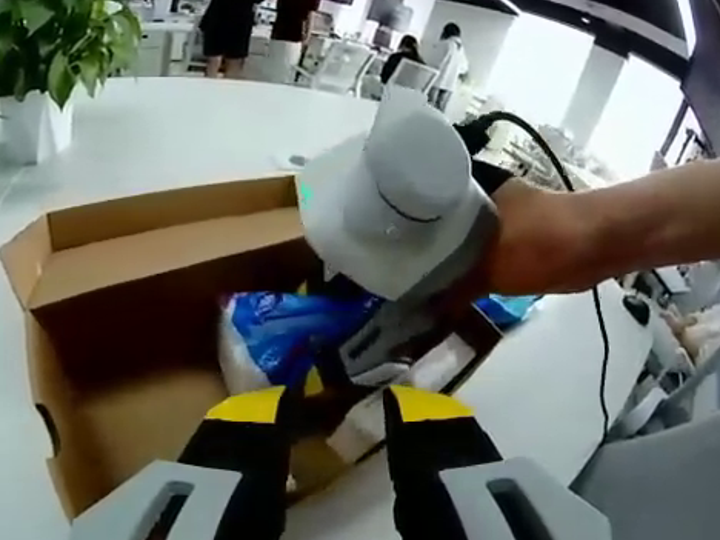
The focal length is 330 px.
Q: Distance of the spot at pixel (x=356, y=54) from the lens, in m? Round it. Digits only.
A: 2.24
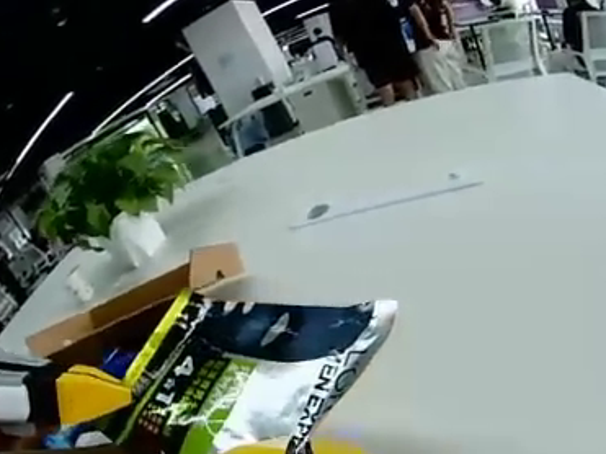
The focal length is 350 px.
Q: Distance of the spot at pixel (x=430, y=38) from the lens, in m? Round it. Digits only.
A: 2.25
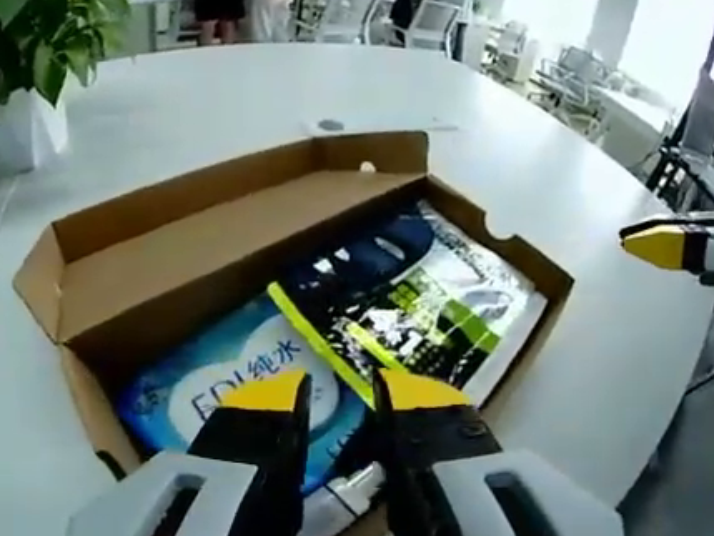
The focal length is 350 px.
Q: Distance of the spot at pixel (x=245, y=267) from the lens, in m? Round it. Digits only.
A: 0.20
